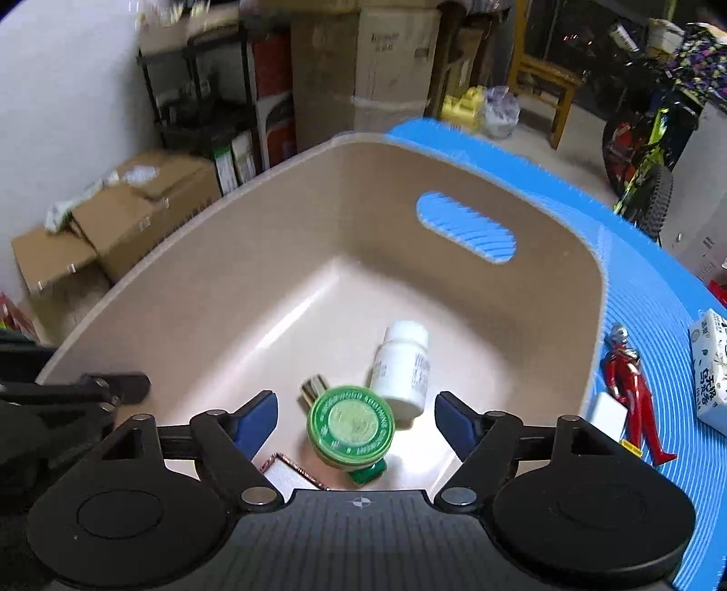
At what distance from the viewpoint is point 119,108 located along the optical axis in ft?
2.357

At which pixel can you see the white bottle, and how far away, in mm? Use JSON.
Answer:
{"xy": [402, 368], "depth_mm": 219}

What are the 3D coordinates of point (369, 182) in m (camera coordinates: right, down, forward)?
(0.005, -0.108, 0.251)

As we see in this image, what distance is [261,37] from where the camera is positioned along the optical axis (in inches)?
27.23

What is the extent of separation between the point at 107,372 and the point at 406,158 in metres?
0.242

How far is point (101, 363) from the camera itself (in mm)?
143

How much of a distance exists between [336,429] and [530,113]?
8.047ft

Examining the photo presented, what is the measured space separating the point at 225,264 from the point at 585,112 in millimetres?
3279

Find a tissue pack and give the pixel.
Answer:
[711,368]

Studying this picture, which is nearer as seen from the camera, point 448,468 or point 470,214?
point 448,468

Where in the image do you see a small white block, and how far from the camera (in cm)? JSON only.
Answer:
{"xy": [607, 416], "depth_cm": 21.8}

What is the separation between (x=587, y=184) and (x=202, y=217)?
1784 mm

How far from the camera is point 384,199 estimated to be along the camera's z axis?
10.26 inches

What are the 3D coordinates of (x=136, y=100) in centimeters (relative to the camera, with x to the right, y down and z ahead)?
(-73.4, -71.7, 74.8)

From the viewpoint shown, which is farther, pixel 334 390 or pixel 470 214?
pixel 470 214

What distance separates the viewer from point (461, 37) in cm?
98.7

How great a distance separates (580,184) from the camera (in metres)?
1.315

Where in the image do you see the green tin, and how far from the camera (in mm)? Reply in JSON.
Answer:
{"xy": [350, 425], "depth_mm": 188}

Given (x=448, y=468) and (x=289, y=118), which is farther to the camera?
(x=289, y=118)

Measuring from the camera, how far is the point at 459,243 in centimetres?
25.4

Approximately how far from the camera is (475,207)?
22.7 cm
